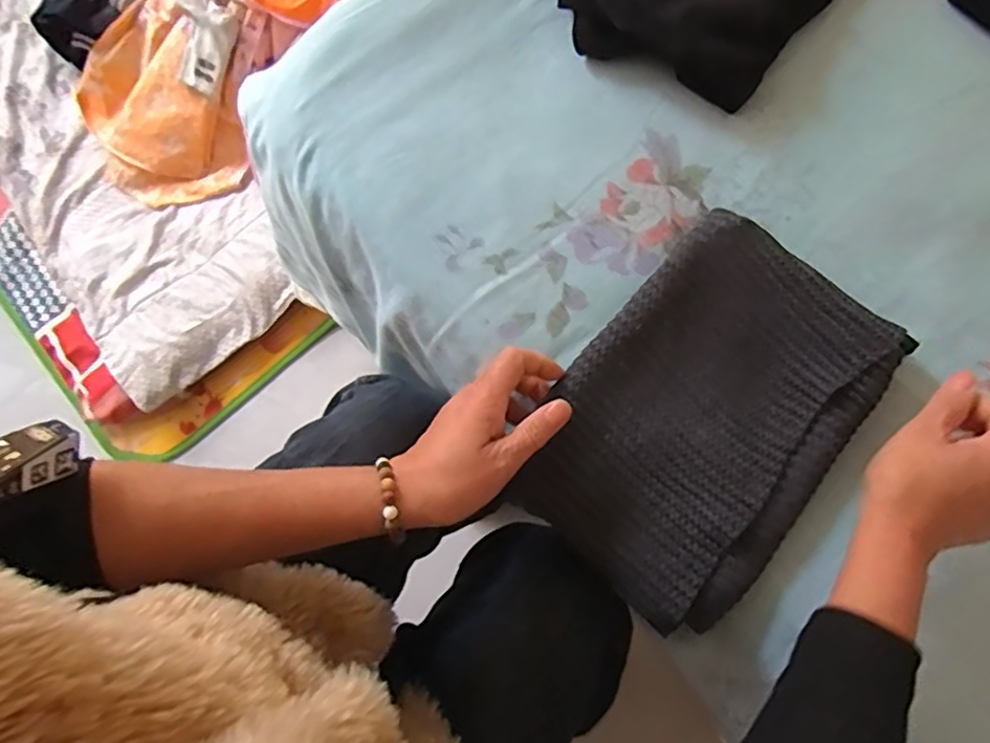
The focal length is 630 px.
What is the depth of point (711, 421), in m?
0.43
